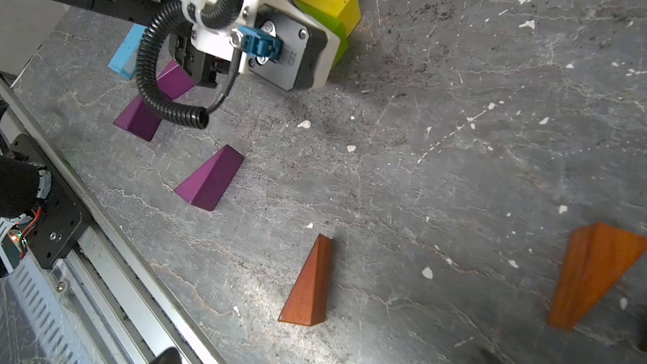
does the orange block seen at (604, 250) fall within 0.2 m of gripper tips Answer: Yes.
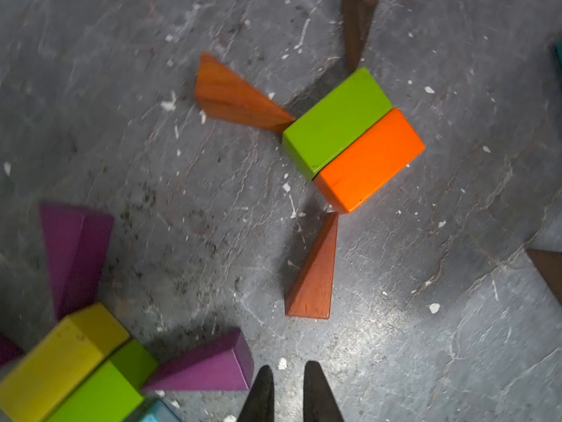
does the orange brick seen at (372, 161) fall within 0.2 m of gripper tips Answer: Yes.
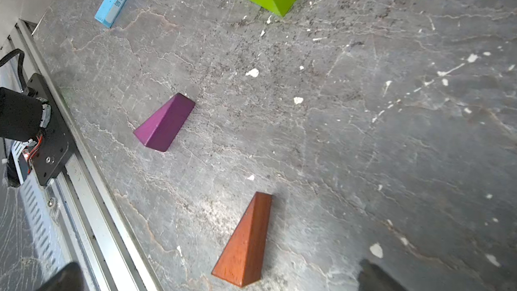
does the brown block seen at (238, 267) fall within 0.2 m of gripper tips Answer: Yes.
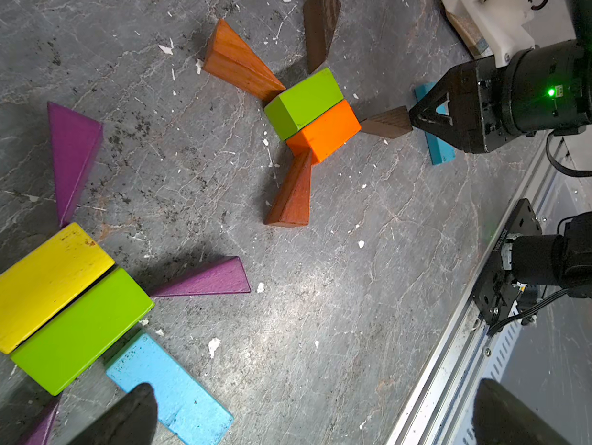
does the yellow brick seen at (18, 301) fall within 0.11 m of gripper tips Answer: No.
